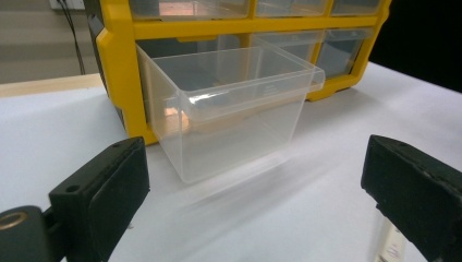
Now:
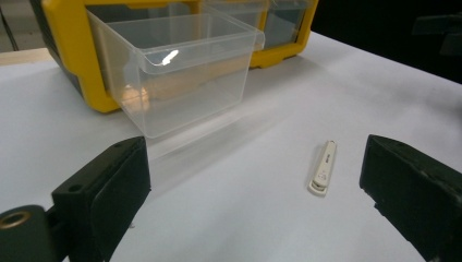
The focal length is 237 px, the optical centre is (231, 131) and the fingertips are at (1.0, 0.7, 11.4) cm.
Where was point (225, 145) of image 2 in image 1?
[269, 194]
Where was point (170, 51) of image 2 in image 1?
[217, 94]
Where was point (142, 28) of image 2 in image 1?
[188, 62]
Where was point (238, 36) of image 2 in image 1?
[293, 75]
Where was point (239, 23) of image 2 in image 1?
[293, 58]
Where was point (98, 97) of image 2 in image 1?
[139, 130]
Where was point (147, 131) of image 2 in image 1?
[184, 174]
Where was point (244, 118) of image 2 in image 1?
[292, 160]
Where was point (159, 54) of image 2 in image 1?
[204, 97]
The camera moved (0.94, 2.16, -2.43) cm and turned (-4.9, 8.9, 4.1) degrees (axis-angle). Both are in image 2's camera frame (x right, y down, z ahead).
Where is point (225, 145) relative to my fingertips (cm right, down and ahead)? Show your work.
Same point in image 1: (269, 194)
Lens distortion: small
Corrected for the turn = (269, 194) rotated by (4.9, -8.9, -4.1) degrees = (235, 171)
Shift in y = 171 - 145 = 26 px
Pixels from centre = 171 - 131 = 40 px
Depth = (focal length * move down - pixels from centre * move ahead) / shift = (237 * 2.16 - 40 * (-2.43)) / 26 = (511.92 - (-97.2)) / 26 = 609.12 / 26 = 23.4 cm
Right of the camera = (x - centre x) * depth / focal length = (225 - 231) * 23.4 / 237 = -0.6 cm
Down from the camera = (y - centre y) * depth / focal length = (145 - 131) * 23.4 / 237 = 1.4 cm
Offset = (right, down, depth) - fingertips = (-0.6, 1.4, 23.4) - (1.0, 0.7, 11.4) = (-1.6, 0.7, 12.0) cm
Would closing now pinch that exact spot? no
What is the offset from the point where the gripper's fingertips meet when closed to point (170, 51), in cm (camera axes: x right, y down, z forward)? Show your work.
Same point in image 1: (217, 94)
Lens distortion: small
Corrected for the turn = (217, 94) rotated by (4.9, -8.9, -4.1) degrees = (175, 74)
Shift in y = 74 - 51 = 23 px
Pixels from centre = 74 - 131 = -57 px
Depth = (focal length * move down - pixels from centre * move ahead) / shift = (237 * 2.16 - (-57) * (-2.43)) / 23 = (511.92 - 138.51) / 23 = 373.41 / 23 = 16.2 cm
Right of the camera = (x - centre x) * depth / focal length = (170 - 231) * 16.2 / 237 = -4.2 cm
Down from the camera = (y - centre y) * depth / focal length = (51 - 131) * 16.2 / 237 = -5.5 cm
Offset = (right, down, depth) - fingertips = (-4.2, -5.5, 16.2) - (1.0, 0.7, 11.4) = (-5.2, -6.2, 4.8) cm
Would closing now pinch that exact spot? no
